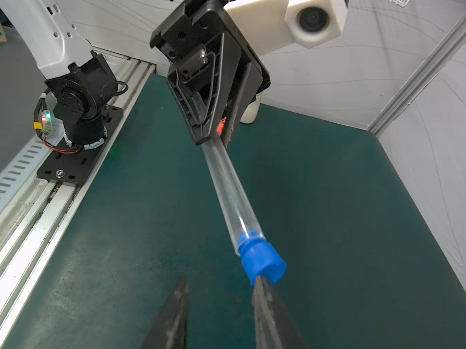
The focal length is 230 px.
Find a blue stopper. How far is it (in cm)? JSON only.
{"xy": [261, 260], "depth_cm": 9.5}
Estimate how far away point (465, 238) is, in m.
0.478
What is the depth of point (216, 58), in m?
0.175
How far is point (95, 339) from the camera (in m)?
0.269
